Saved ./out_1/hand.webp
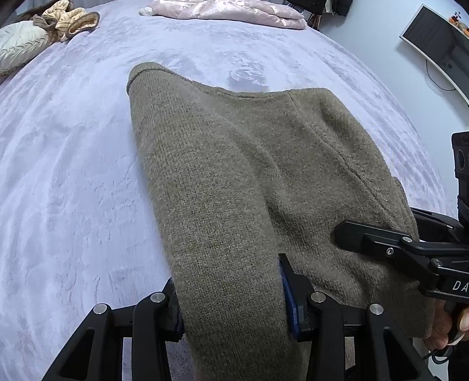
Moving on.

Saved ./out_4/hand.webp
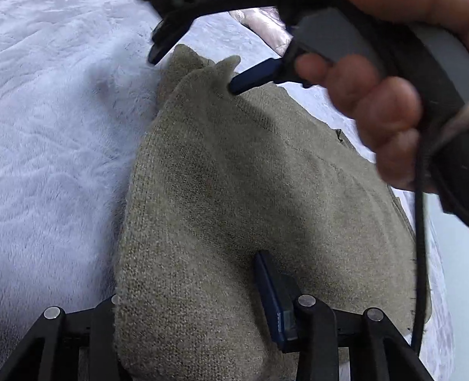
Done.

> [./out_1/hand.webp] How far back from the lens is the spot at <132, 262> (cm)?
12.1 cm
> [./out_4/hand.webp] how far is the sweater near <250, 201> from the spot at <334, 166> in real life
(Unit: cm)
15.7 cm
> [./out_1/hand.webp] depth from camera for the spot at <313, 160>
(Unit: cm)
14.4 cm
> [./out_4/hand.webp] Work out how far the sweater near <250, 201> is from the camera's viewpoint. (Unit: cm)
12.7 cm
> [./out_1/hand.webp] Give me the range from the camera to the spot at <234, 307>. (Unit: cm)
5.8 cm
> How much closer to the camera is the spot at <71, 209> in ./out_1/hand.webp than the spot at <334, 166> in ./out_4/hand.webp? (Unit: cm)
11.4 cm
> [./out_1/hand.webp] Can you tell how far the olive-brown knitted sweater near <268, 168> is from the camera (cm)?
13.1 cm
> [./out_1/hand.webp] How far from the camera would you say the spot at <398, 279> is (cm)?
9.5 cm
